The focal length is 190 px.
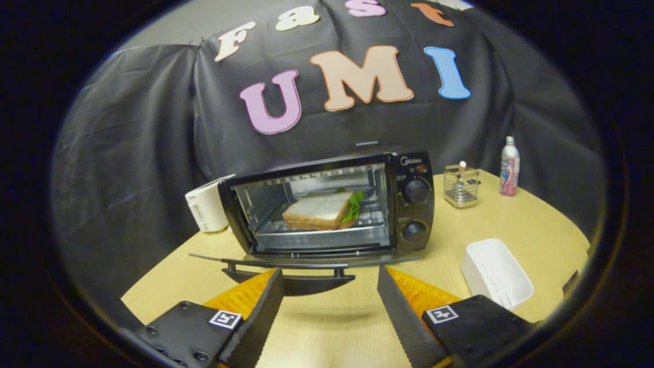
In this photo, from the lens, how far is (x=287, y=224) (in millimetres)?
329

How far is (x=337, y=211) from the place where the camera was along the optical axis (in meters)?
0.30

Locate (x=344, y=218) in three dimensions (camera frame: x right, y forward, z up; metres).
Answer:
(0.028, 0.298, -0.064)

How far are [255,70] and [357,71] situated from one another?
479 millimetres

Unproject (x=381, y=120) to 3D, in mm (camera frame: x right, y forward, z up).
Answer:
(210, 686, 288)

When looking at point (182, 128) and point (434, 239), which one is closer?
point (434, 239)

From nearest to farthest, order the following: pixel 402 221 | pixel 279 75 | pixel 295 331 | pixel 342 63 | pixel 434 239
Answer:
pixel 295 331 < pixel 402 221 < pixel 434 239 < pixel 342 63 < pixel 279 75

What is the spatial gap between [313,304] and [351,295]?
5.8 cm

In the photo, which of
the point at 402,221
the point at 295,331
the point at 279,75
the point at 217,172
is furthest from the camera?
the point at 217,172

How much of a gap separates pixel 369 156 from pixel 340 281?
0.18 metres

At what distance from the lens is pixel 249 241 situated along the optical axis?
0.32m

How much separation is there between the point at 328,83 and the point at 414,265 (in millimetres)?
749

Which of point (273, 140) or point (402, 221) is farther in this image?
point (273, 140)

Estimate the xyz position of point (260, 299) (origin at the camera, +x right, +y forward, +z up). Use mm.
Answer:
(-41, 88, -79)

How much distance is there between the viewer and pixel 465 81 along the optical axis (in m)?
0.53

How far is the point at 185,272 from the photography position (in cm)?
30.9

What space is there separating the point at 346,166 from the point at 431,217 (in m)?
0.16

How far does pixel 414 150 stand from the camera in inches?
9.26

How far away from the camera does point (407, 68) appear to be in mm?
577

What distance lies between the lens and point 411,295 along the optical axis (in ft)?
0.29

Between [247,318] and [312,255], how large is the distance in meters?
0.26

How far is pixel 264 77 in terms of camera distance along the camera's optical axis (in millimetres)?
708

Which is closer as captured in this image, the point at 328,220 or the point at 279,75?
the point at 328,220
